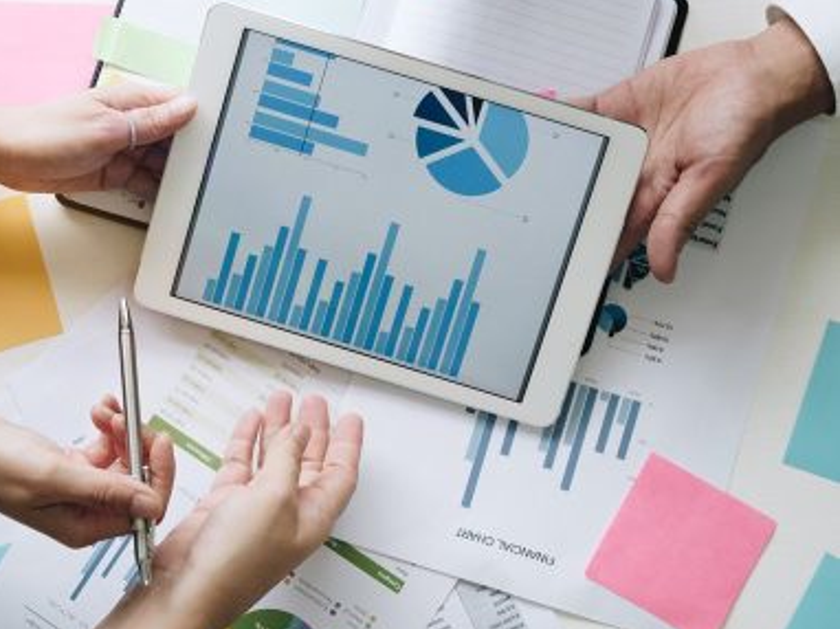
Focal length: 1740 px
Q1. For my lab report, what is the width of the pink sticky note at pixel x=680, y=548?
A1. ~7.8 centimeters

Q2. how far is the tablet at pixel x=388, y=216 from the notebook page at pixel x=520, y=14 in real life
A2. ~13.5 centimeters

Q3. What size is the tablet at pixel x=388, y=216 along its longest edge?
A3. ~23.7 centimeters

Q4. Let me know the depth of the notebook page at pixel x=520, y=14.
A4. ~93.8 centimeters

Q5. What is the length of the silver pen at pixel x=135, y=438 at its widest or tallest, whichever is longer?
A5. ~14.0 centimeters

